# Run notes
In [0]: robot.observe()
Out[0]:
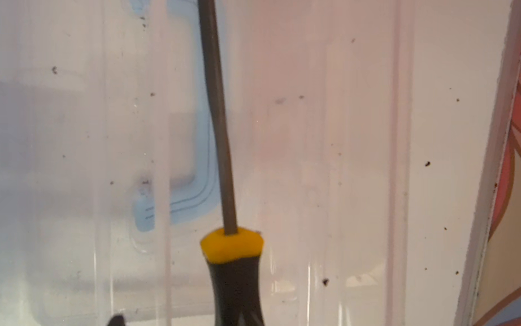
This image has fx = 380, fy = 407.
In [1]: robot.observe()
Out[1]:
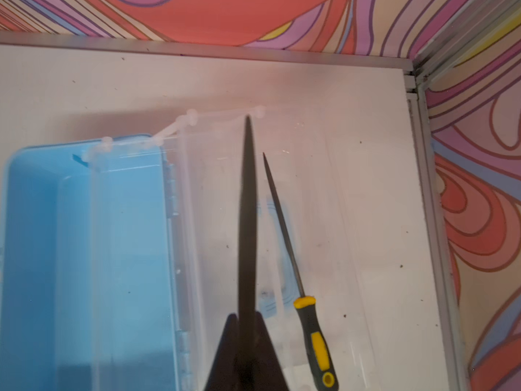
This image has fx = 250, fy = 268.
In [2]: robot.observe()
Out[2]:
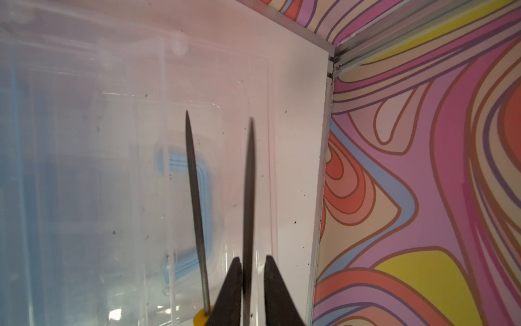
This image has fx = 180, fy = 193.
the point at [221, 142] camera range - 233 mm
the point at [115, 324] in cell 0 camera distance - 88 mm
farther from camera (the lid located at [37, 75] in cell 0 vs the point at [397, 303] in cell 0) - the point at [397, 303] in cell 0
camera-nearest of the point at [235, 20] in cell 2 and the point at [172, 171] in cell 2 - the point at [172, 171] in cell 2
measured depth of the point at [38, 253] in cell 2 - 160 mm
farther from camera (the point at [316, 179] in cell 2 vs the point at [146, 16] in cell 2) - the point at [316, 179] in cell 2
